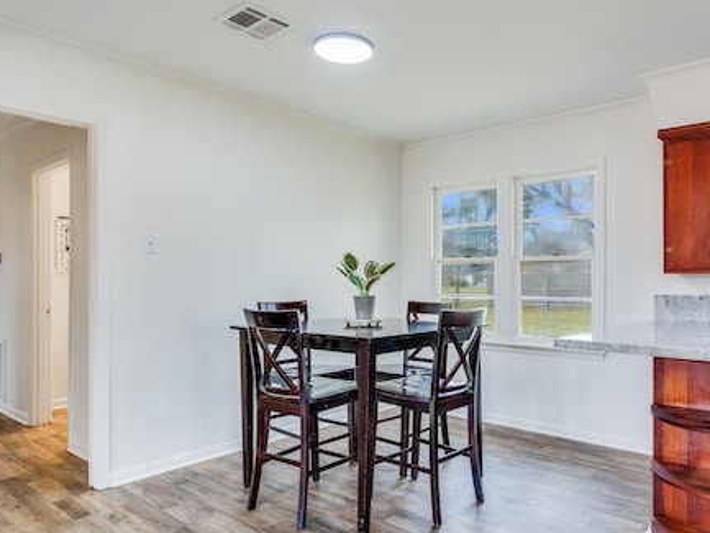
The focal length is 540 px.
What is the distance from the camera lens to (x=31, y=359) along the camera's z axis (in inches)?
181

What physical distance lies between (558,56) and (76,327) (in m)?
3.54

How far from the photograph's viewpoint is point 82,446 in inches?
148

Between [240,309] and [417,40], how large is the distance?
2.08m

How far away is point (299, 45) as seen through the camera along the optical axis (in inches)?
120

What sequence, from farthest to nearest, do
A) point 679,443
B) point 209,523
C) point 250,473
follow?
point 250,473 > point 209,523 > point 679,443

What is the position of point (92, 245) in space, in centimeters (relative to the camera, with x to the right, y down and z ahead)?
(-143, -11, 322)

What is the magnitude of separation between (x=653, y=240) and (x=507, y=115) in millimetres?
1442

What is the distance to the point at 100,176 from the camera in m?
3.25

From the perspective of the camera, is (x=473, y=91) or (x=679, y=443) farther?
(x=473, y=91)

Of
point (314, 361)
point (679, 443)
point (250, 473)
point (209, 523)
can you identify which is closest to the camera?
point (679, 443)

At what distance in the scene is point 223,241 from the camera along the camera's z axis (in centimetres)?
378

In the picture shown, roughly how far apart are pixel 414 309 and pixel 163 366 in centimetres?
165

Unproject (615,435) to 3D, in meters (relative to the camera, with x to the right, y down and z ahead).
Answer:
(1.83, 1.18, 3.56)

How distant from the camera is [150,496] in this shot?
9.95 feet

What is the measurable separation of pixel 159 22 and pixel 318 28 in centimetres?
77

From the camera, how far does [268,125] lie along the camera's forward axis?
4069 mm

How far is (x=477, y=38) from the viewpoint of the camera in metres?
2.86

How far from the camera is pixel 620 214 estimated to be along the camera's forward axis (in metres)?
3.64

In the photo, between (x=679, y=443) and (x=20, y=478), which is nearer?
(x=679, y=443)

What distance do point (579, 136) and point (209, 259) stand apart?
2763mm

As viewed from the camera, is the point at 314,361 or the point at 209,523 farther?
the point at 314,361

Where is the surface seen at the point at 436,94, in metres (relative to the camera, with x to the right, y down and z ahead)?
(0.57, -1.17, 3.73)
